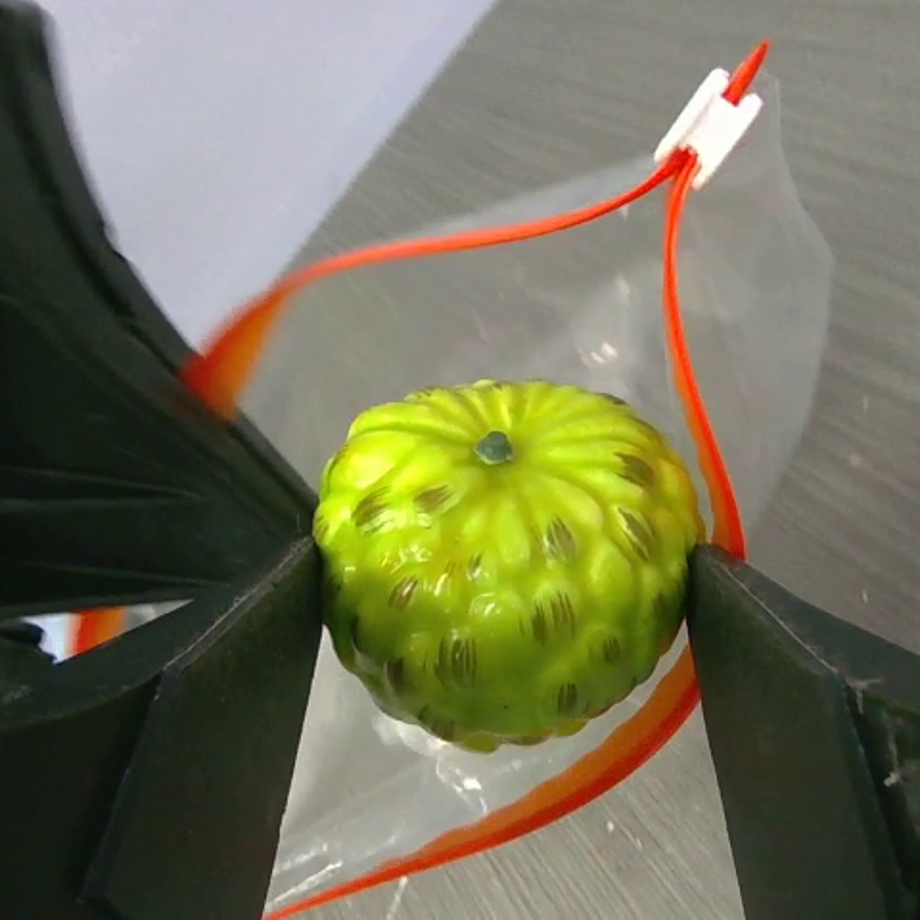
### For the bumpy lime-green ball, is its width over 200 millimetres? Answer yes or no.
no

